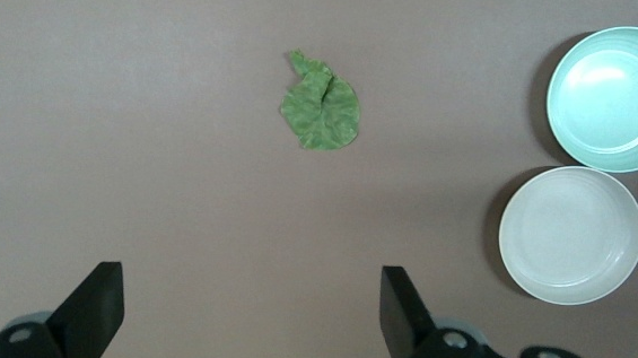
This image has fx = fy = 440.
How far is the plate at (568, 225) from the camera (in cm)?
63.4
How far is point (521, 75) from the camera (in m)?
0.616
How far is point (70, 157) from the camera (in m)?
0.643
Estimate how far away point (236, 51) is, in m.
0.625
